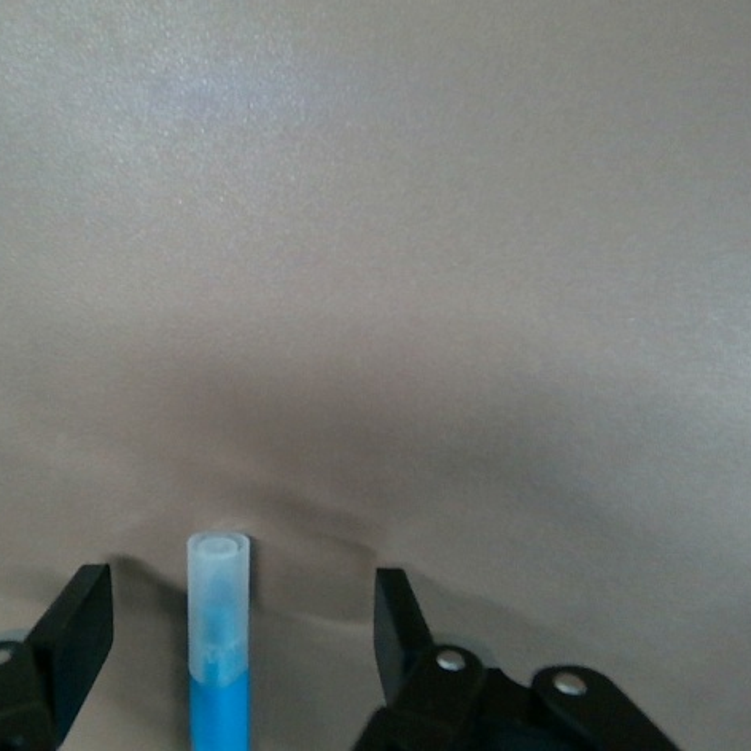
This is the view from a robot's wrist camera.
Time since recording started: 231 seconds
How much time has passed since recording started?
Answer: 231 seconds
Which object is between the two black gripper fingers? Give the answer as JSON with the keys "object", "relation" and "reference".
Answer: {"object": "blue marker", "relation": "between", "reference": "black gripper fingers"}
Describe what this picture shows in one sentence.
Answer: A blue marker with a translucent cap sits between two black gripper fingers in front of a plain, slightly shiny greyish-beige surface.
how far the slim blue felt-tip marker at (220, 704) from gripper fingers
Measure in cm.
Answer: Around 2.6 centimetres to the slim blue felt-tip marker at (220, 704).
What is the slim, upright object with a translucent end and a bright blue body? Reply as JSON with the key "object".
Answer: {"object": "marker"}
